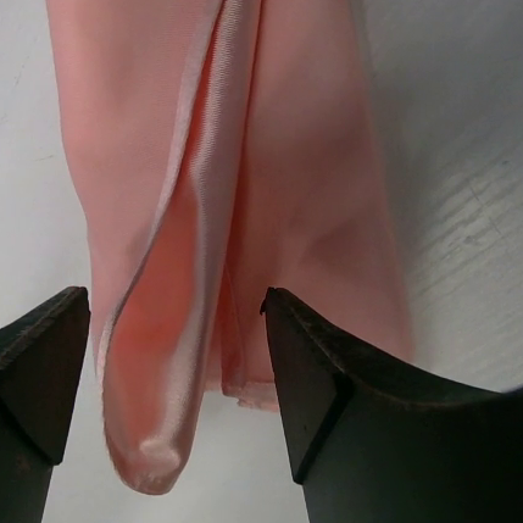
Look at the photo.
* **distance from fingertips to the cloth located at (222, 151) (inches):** 2
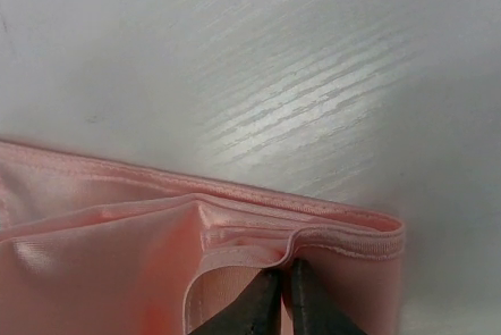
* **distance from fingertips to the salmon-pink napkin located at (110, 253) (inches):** 3
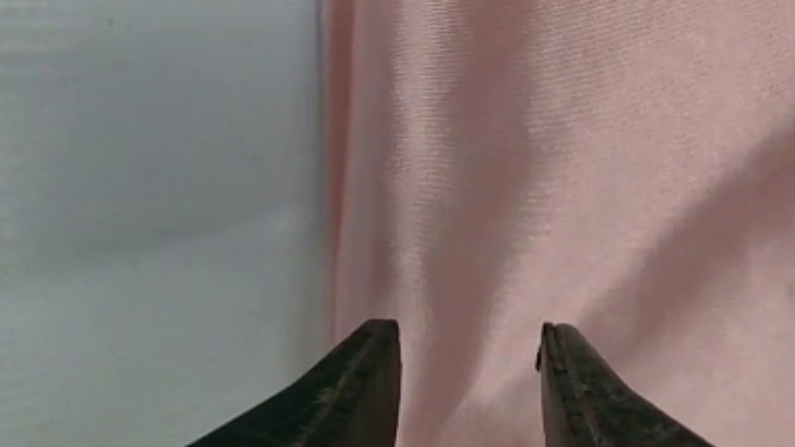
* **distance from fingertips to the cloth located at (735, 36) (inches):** 4
